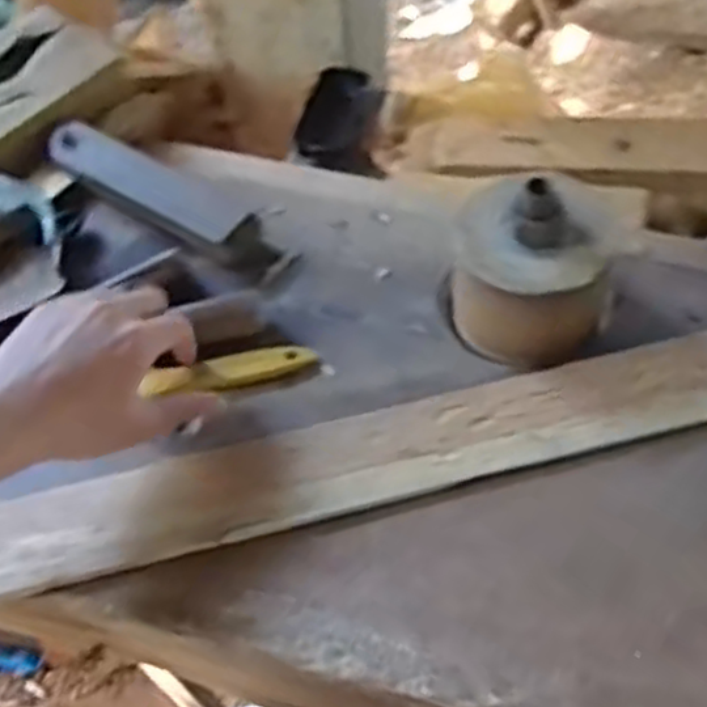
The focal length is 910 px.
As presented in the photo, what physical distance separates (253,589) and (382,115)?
0.513 meters

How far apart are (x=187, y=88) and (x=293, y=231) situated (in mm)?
420

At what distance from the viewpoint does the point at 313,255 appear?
0.670 m

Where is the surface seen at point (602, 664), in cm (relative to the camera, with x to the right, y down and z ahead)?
(13.5, 16.8, 47.4)

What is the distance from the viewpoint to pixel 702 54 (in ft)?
6.822

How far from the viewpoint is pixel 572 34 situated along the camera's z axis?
89.85 inches

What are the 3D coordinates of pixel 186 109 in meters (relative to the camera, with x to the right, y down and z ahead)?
(-0.182, -0.264, 1.047)

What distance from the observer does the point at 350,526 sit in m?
0.540

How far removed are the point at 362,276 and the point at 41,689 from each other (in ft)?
3.069

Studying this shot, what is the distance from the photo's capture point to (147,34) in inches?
40.64

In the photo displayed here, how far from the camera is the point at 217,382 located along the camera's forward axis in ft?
2.032

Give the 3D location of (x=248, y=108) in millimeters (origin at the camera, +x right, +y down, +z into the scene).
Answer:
(-112, -260, 1022)

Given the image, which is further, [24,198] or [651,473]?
[24,198]

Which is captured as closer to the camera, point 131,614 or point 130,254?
point 131,614

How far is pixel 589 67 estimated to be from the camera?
2.214 meters

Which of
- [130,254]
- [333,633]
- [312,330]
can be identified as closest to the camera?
[333,633]

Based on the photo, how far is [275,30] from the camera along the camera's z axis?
938 millimetres

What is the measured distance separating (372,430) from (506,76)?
384mm

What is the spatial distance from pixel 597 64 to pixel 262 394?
1.850m

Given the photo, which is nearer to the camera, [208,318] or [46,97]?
[208,318]

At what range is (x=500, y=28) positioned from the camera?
240.1 cm

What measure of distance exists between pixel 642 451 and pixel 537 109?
0.360m

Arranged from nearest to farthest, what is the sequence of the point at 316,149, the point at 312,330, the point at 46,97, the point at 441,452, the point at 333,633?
the point at 333,633 → the point at 441,452 → the point at 312,330 → the point at 46,97 → the point at 316,149
